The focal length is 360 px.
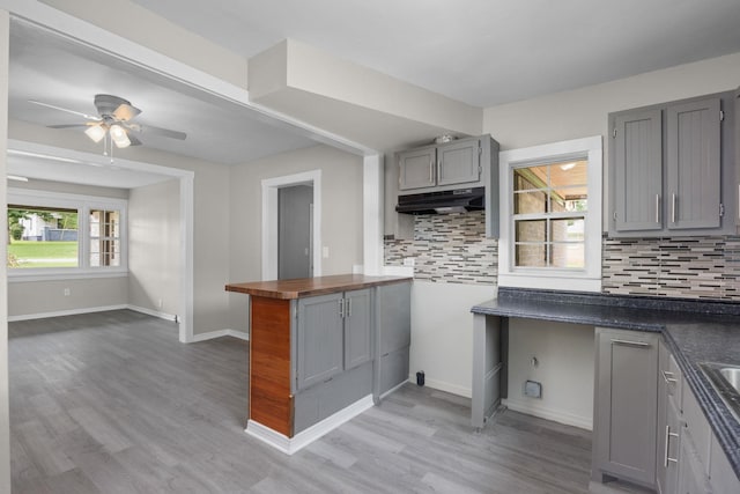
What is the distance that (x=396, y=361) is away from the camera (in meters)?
3.29

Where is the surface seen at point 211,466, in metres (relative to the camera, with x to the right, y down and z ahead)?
(-0.96, 1.33, 2.17)

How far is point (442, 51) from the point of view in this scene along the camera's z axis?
2254 mm

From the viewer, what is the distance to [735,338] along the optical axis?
65.1 inches

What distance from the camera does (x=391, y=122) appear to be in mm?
2727

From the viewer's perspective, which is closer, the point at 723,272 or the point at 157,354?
the point at 723,272

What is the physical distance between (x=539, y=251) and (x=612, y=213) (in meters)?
0.75

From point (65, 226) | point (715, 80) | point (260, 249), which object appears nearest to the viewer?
point (715, 80)

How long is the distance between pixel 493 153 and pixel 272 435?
104 inches

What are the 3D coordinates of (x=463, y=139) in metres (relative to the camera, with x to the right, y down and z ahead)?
(0.75, -0.86, 2.88)

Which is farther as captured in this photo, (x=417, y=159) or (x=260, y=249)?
(x=260, y=249)

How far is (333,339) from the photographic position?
261cm

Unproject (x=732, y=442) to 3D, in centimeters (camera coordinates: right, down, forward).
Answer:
(85, 46, 84)

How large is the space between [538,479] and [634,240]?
1.70 meters

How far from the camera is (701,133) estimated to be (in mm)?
2090

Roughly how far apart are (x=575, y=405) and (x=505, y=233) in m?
1.42

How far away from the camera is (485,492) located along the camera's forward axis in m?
1.95

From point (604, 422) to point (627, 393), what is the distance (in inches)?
8.6

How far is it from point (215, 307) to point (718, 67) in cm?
570

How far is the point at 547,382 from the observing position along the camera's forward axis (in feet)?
9.34

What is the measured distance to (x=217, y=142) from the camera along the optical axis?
13.9 ft

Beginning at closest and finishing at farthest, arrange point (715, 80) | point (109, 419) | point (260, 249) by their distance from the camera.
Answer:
point (715, 80) < point (109, 419) < point (260, 249)
